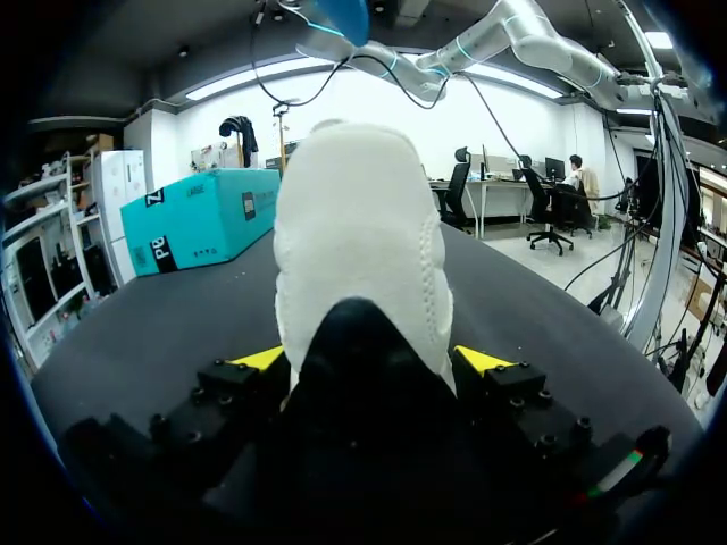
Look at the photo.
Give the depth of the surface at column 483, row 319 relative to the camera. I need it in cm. 16.5 centimetres
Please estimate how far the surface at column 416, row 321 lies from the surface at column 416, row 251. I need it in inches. 0.8 inches
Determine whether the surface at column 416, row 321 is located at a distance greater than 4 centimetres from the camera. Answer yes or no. yes
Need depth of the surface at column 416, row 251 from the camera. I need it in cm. 6.5 centimetres
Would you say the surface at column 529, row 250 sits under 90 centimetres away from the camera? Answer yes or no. no
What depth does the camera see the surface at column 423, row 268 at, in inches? 2.6 inches
